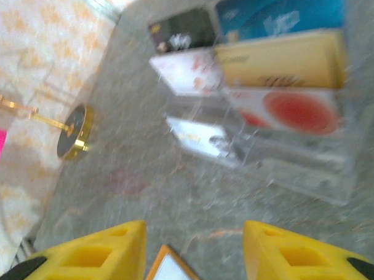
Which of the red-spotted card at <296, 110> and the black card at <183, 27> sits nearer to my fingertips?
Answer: red-spotted card
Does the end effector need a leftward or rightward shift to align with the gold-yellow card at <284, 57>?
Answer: right
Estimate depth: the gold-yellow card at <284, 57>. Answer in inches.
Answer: 6.1
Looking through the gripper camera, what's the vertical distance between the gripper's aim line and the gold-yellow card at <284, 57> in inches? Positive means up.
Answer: 2.1
